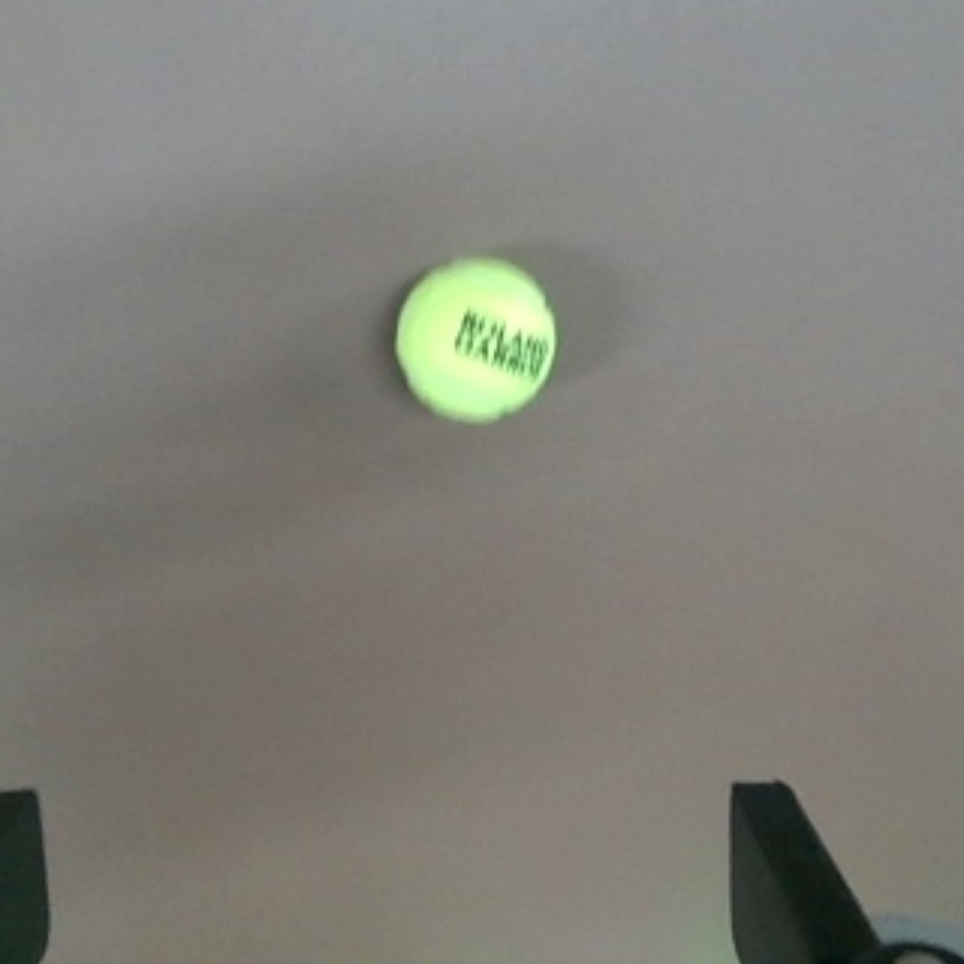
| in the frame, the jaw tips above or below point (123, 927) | above |
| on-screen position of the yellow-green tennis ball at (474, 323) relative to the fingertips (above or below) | above |
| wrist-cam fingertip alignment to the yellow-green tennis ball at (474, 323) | 18 mm to the right / 46 mm up |
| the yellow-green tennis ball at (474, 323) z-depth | 487 mm |
